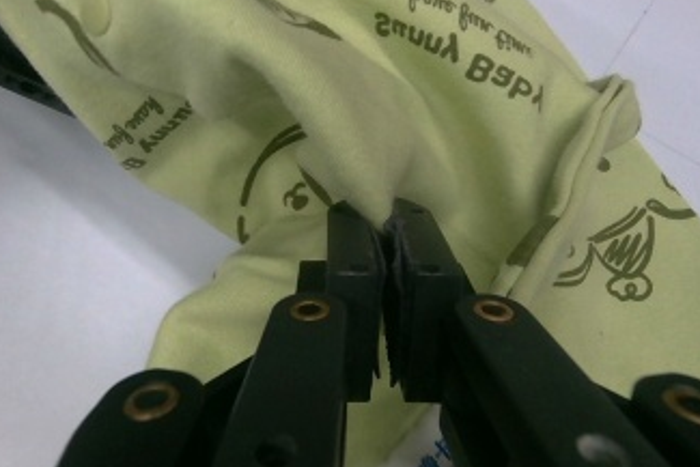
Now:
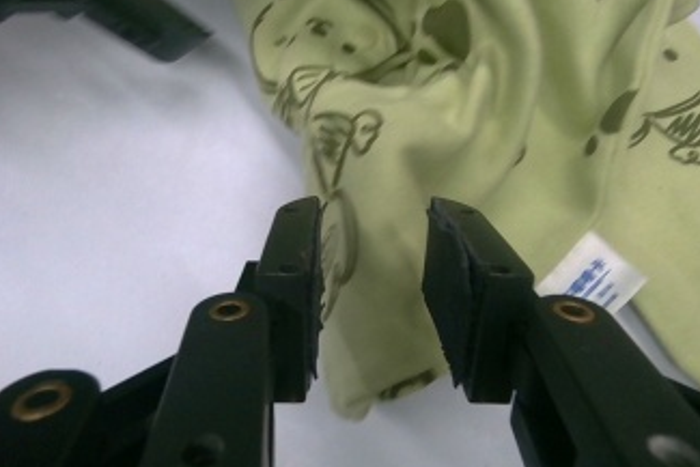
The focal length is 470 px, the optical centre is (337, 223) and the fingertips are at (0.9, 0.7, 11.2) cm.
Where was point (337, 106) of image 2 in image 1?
[166, 363]
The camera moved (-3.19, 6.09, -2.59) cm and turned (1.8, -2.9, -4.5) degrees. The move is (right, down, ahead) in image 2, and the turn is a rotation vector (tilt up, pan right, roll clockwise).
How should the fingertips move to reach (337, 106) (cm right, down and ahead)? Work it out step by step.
Match in image 1: (166, 363)
Lens distortion: small
Corrected for the turn = (166, 363) rotated by (-1.8, 2.9, 4.5) degrees = (180, 364)
Disparity in y = 364 − 106 = 258 px
Pixels from centre = 364 − 223 = 141 px
Depth = (focal length × move down − pixels from centre × move ahead) / disparity = (470 × 6.09 − 141 × (-2.59)) / 258 = (2862.3 − (-365.19)) / 258 = 3227.49 / 258 = 12.5 cm
Right of the camera = (x − centre x) × depth / focal length = (337 − 337) × 12.5 / 470 = 0.0 cm
Down from the camera = (y − centre y) × depth / focal length = (106 − 223) × 12.5 / 470 = -3.1 cm
Offset = (right, down, depth) − fingertips = (0.0, -3.1, 12.5) − (0.9, 0.7, 11.2) = (-0.9, -3.8, 1.3) cm
Is that point where the fingertips would close? no
